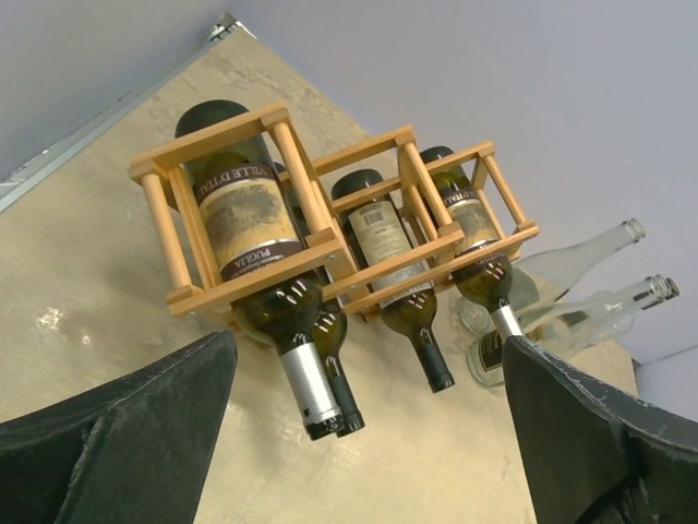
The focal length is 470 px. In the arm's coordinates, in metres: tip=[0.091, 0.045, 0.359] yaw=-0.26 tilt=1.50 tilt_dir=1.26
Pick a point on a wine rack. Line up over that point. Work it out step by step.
Wine rack: at (156, 171)
Where the gripper would land: (111, 505)
Offset right in the image: about -0.068 m (measured in the arm's xy plane; from this camera angle, the point appears right of the landing spot)
Offset up in the image: about 0.198 m
Image right, in the arm's axes = (cos(yaw), sin(yaw)) = (cos(-0.26), sin(-0.26)) = (0.966, -0.257)
Image up, in the arm's axes = (-sin(yaw), cos(yaw)) = (0.257, 0.966)
Move = offset right * image right + offset up * image up = -0.068 * (0.966, -0.257) + 0.198 * (0.257, 0.966) = (-0.015, 0.209) m
Goal = tip + move = (0.091, 0.045) + (-0.015, 0.209) = (0.076, 0.254) m
Distance to move = sqrt((-0.015)^2 + 0.209^2) = 0.210 m
Lined up before the move (within 0.02 m)? 0.210 >= 0.02, so no
